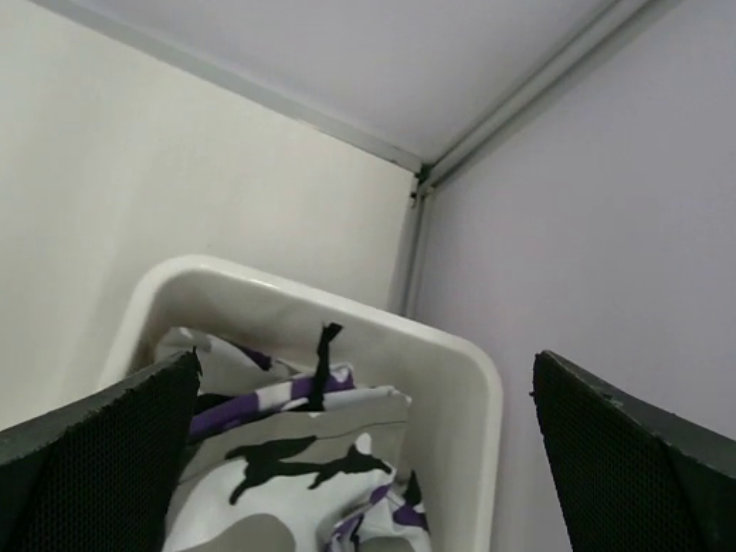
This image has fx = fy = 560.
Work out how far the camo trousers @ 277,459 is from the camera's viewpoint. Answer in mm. Around 310mm
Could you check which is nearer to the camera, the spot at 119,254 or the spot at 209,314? The spot at 209,314
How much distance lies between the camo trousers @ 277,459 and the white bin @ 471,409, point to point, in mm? Around 186mm
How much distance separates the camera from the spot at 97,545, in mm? Around 94mm
